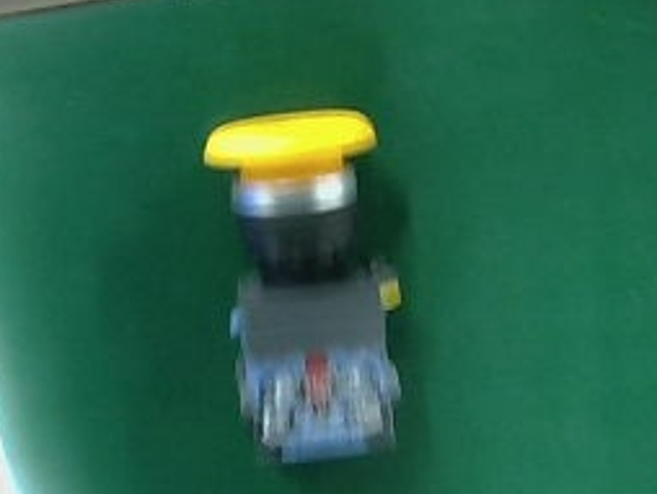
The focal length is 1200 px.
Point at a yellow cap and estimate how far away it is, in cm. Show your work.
Pixel: (285, 143)
Endpoints: (204, 154), (377, 137)
Apparent size = sqrt((377 - 204)**2 + (154 - 137)**2) = 174 px
Actual size ~ 4.1 cm
Depth = focal length * actual size / apparent size = 1200 * 4.1 / 174 = 28.3 cm
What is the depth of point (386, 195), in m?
0.295
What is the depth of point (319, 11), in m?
0.287
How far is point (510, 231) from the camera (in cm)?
29.6
